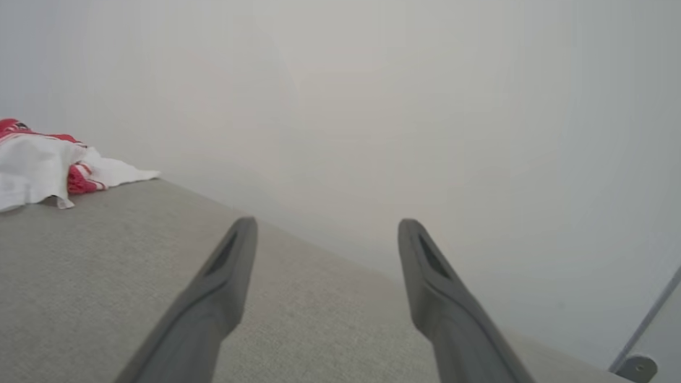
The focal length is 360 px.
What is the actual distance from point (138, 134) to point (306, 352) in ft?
2.288

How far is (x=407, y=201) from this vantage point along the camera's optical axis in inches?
21.83

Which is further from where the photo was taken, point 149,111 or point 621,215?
point 149,111

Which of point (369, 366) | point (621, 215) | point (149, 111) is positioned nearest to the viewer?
point (369, 366)

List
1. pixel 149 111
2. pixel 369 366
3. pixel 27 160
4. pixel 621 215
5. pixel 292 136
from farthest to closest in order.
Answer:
pixel 149 111 > pixel 292 136 > pixel 621 215 > pixel 27 160 > pixel 369 366

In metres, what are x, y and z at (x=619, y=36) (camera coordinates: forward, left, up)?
(0.386, -0.309, 0.172)

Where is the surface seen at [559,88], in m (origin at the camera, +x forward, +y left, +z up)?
(0.427, -0.263, 0.124)

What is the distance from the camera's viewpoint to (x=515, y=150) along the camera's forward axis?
1.544ft

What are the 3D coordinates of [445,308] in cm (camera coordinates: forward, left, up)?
(7.7, -2.2, -2.4)

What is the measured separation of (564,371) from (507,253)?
19.7cm

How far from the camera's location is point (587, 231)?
465mm

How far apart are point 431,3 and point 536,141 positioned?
0.223m

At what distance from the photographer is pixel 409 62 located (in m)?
0.488

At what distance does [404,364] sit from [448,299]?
243mm

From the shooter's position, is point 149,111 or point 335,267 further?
point 149,111

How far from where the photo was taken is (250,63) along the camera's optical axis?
1.941 ft

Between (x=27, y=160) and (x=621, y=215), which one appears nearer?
(x=27, y=160)

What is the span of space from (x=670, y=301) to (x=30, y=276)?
0.688 m

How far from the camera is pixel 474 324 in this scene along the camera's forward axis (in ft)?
0.236

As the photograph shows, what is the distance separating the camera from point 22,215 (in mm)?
344

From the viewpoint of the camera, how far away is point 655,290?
0.454 metres

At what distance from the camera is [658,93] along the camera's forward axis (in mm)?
390

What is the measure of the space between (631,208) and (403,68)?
1.085 ft
